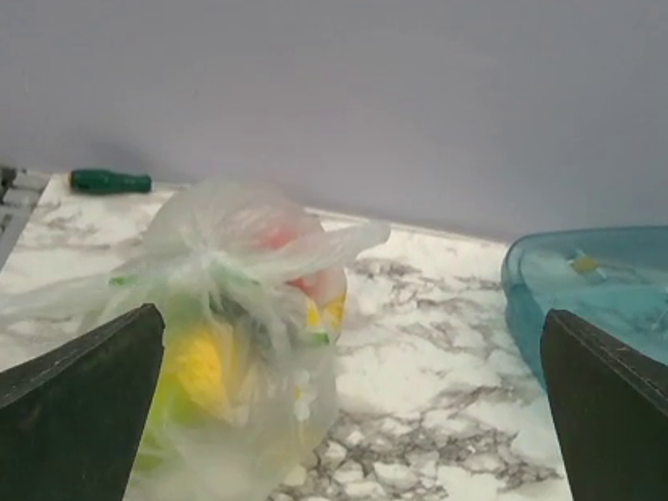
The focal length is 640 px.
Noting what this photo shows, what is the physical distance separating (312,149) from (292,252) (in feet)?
0.78

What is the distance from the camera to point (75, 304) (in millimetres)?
456

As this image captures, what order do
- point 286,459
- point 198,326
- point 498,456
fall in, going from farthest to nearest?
point 498,456 → point 286,459 → point 198,326

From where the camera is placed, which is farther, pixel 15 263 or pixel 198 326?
pixel 15 263

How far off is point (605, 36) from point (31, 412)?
0.69 m

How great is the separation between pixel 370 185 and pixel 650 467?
0.70 m

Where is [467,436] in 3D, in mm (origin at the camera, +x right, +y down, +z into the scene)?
(128, 178, 599)

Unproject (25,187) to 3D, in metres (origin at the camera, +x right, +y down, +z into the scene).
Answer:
(-0.349, -0.072, 0.740)

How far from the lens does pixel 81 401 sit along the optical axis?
0.11 m

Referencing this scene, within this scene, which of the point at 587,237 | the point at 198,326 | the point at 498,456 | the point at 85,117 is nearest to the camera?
the point at 198,326

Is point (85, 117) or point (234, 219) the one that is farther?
point (85, 117)

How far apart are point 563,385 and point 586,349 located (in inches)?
0.70

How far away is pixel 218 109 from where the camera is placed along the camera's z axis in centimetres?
71.2

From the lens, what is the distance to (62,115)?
0.72m

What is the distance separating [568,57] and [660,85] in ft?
0.39

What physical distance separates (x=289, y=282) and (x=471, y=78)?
1.035ft

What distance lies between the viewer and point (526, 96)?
698 mm

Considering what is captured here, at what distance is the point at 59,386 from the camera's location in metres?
0.11

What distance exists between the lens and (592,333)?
125 millimetres

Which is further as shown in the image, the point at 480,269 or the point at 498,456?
the point at 480,269

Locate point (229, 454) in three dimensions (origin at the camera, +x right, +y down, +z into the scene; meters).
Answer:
(-0.086, 0.168, 0.531)

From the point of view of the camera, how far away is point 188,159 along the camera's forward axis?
2.483ft

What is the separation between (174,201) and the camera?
55.8cm
